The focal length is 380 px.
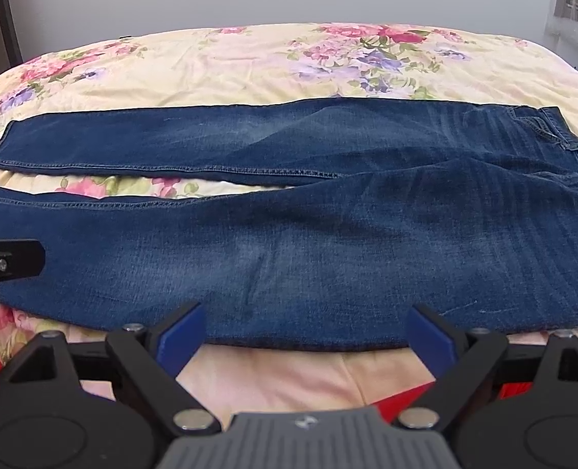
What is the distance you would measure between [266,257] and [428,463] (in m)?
0.323

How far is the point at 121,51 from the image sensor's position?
857 mm

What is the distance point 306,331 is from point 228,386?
3.13 inches

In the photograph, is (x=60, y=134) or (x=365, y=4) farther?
(x=365, y=4)

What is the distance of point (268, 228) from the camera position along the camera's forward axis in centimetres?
38.8

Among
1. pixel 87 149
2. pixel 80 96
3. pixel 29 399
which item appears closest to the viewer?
pixel 29 399

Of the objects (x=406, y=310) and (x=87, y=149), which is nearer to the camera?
(x=406, y=310)

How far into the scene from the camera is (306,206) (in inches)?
15.01

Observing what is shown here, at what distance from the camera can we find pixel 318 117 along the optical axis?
543mm

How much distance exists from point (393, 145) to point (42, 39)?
2.569 m

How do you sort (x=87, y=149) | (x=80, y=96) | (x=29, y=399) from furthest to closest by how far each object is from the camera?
(x=80, y=96)
(x=87, y=149)
(x=29, y=399)

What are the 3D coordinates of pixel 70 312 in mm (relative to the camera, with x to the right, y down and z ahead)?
(-211, 76, 320)

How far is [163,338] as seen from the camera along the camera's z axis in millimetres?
97

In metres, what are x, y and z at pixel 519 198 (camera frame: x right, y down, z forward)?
(0.251, -0.037, 0.362)

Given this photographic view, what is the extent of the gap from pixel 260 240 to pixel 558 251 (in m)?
0.316

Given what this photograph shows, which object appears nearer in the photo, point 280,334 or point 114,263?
point 280,334

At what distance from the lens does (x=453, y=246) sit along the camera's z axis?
1.186 feet

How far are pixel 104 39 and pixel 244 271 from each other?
231.8cm

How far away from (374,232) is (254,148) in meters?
0.219

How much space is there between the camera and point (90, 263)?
1.192ft

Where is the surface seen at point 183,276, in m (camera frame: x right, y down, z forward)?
(-0.102, 0.041, 0.359)

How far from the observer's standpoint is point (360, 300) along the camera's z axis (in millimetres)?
328

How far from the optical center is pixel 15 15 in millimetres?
1757
